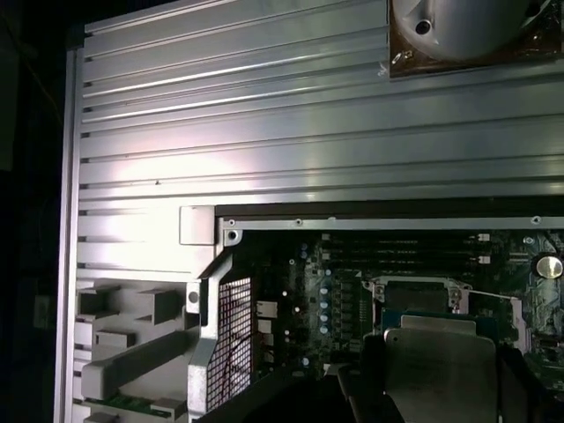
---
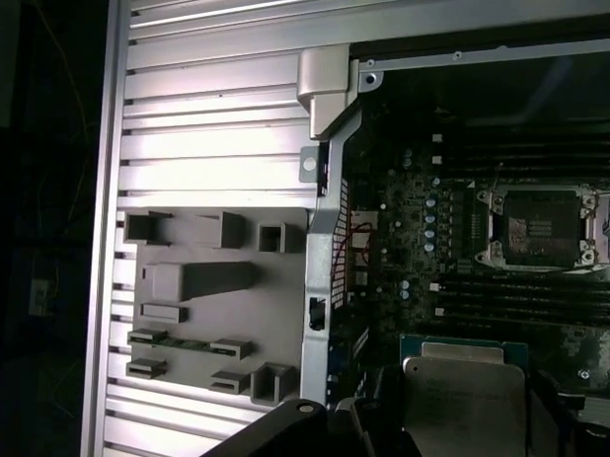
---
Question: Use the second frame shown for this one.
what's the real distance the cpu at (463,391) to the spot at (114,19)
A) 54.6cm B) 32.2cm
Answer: A

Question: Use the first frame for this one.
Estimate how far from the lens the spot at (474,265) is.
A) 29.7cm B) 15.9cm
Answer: A

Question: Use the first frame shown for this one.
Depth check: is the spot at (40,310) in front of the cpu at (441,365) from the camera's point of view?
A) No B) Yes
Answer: A

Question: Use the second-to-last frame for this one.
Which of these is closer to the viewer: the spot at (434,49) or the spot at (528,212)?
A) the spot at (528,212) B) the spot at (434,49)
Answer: A

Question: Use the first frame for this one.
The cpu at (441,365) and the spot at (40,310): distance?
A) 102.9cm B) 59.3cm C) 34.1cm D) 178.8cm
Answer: D

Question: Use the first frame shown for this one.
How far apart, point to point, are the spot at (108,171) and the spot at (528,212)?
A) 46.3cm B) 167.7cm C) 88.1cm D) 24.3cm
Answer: A

